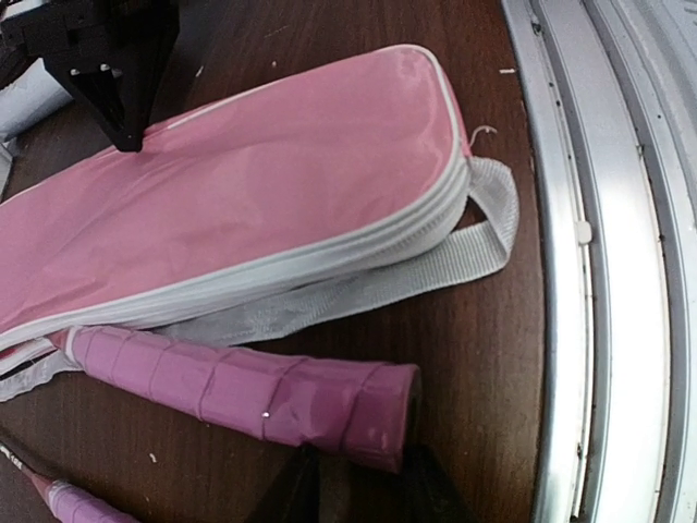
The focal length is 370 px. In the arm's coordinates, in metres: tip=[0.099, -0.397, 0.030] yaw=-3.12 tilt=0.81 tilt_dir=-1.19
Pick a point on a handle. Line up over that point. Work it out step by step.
Handle: at (240, 387)
Spot straight below the gripper: (361, 462)
Offset right in the image ≈ -0.034 m
Offset up in the image ≈ 0.021 m
Image right, in the arm's axes = (cos(yaw), sin(yaw)) = (cos(-3.12), sin(-3.12)) = (-1.000, -0.022)
Image up, in the arm's axes = (-sin(yaw), cos(yaw)) = (0.022, -1.000)
Move = offset right × image right + offset up × image up = -0.034 × (-1.000, -0.022) + 0.021 × (0.022, -1.000) = (0.034, -0.020) m
New position = tip + move = (0.099, -0.397) + (0.034, -0.020) = (0.133, -0.417) m
Length of the move = √(0.034² + (-0.020)²) = 0.039 m
Lined up before moving (within 0.02 m)? 0.039 ≥ 0.02, so no
